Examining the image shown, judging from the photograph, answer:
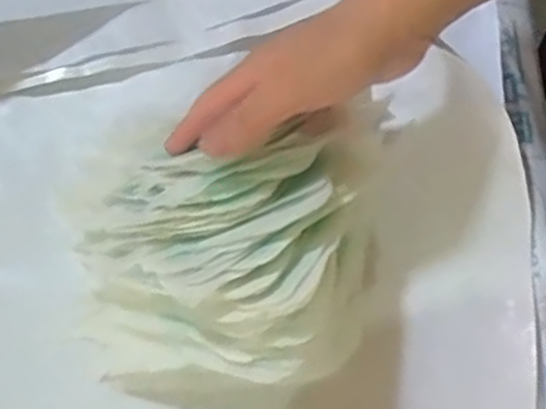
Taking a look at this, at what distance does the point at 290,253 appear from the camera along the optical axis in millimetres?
408

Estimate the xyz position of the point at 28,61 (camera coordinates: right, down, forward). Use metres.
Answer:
(-0.172, -0.101, 0.529)

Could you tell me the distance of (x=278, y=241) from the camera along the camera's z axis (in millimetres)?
408

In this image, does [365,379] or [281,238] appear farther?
[365,379]

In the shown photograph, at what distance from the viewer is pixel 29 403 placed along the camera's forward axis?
1.541 feet

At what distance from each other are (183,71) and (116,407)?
0.761 ft

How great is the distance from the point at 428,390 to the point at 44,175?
0.953 feet

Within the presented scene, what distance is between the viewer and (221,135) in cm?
41.0

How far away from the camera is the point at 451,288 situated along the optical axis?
0.471 m

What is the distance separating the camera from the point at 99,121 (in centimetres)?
52.4

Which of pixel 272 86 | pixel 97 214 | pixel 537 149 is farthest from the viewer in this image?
pixel 97 214

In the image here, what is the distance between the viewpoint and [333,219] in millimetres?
428

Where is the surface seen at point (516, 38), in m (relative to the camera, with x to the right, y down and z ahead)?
(0.150, -0.102, 0.466)

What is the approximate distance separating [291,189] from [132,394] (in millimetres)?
172

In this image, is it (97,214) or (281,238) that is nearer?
(281,238)

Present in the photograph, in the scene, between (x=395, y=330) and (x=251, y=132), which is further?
(x=395, y=330)

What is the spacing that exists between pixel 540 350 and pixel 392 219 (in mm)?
121

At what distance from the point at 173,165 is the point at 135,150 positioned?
6.5cm

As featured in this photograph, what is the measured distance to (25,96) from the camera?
1.719 feet

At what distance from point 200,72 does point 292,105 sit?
15.1cm

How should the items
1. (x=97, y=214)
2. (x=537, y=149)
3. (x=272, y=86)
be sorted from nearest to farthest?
(x=272, y=86), (x=537, y=149), (x=97, y=214)

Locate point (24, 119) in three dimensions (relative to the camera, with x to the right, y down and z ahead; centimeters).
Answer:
(-17.2, -5.9, 52.1)

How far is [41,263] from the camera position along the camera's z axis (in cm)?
49.8
